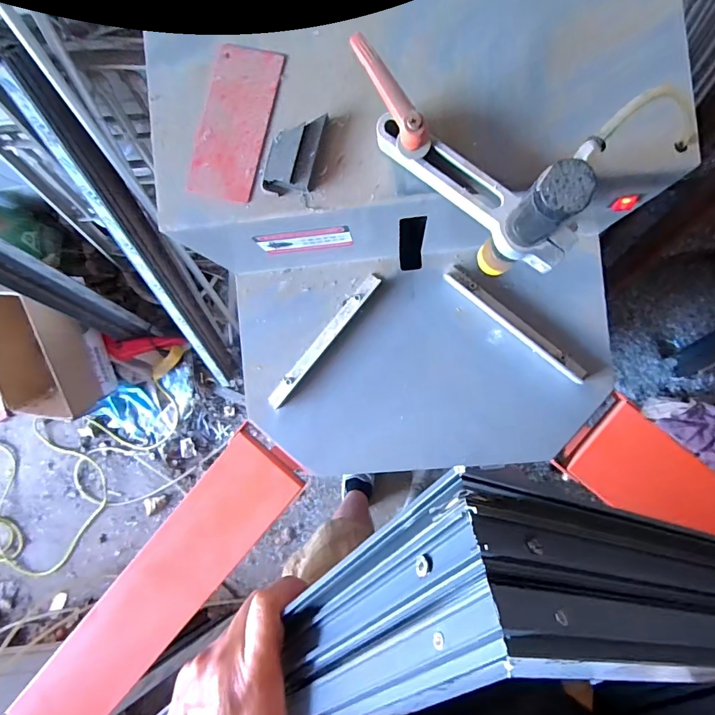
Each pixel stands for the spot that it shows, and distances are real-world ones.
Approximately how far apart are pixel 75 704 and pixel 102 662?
0.07 m

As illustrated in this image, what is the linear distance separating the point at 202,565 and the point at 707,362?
129.9 cm

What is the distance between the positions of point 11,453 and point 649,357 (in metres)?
2.06

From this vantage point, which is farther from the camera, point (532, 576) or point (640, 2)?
point (640, 2)

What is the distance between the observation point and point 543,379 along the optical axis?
59.2cm

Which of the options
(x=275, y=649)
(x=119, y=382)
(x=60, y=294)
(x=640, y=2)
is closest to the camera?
(x=275, y=649)

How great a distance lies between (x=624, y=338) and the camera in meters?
1.32

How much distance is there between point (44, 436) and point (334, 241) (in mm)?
1430

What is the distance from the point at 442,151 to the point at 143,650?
2.483ft

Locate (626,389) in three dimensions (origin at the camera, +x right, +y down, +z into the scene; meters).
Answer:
(0.803, 0.096, 1.326)

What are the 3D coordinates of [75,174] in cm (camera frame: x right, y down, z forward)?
(-50.4, -32.8, 79.4)

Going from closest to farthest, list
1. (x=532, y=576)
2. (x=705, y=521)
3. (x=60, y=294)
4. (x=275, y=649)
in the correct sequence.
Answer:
(x=532, y=576), (x=275, y=649), (x=705, y=521), (x=60, y=294)

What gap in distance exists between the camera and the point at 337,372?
61.6cm

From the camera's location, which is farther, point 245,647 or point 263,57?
point 263,57

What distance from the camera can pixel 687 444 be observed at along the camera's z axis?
1.02 meters

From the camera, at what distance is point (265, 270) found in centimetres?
63.1

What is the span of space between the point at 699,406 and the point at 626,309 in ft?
1.10

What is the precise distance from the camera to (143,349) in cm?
151.0

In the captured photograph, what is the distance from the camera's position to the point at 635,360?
4.326 ft

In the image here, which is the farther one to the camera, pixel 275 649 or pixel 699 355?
pixel 699 355

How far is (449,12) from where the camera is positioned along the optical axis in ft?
1.34

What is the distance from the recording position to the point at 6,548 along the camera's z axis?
1459 mm

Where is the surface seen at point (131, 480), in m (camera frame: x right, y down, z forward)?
(-0.734, 0.400, 1.445)
